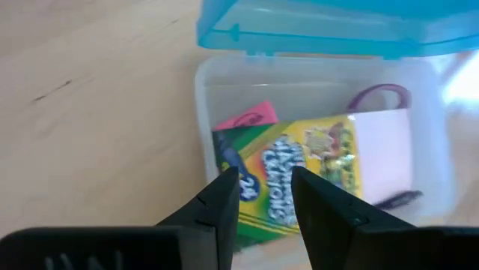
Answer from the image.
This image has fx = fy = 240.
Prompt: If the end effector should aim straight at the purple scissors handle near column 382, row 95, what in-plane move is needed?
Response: Right 12.6 cm / up 1.4 cm

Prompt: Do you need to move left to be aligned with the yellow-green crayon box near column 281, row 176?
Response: No

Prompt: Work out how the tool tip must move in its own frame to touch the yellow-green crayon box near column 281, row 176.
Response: Right 1.5 cm / down 2.2 cm / forward 4.2 cm

